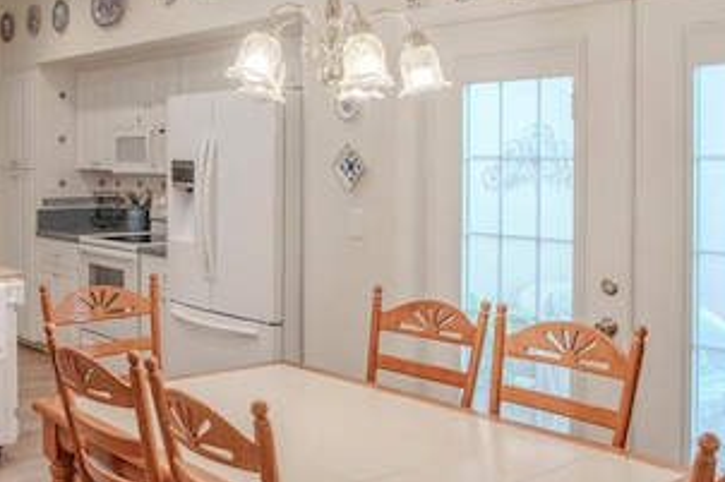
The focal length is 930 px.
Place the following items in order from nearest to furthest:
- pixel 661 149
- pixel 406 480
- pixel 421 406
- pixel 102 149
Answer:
pixel 406 480, pixel 421 406, pixel 661 149, pixel 102 149

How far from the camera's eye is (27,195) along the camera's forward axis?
661 centimetres

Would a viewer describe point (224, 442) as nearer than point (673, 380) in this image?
Yes

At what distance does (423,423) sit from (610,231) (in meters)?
1.14

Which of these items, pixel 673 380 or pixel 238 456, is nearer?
pixel 238 456

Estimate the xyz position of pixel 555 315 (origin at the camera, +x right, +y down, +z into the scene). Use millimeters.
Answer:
(669, 257, 3458)

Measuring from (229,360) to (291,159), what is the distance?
105cm

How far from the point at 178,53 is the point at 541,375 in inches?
127

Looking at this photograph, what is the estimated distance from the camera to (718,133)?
299cm

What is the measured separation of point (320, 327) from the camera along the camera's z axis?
426cm

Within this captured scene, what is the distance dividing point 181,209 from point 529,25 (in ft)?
7.29

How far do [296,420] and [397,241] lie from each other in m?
1.58

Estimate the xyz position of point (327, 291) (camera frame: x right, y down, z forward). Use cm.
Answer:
(-16, 22, 423)

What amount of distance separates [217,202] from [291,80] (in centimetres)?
71

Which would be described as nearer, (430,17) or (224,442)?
(224,442)

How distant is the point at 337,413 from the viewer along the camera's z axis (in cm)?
249

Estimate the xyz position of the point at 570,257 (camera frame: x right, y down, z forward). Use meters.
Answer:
(0.71, 0.05, 3.38)

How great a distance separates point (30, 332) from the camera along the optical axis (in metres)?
6.76

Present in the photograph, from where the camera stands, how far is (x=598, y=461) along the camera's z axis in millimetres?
2205

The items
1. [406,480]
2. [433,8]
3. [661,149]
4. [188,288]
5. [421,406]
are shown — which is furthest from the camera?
[188,288]

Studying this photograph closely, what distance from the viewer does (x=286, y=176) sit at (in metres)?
4.30

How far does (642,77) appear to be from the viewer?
123 inches

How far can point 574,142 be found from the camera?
3314 mm
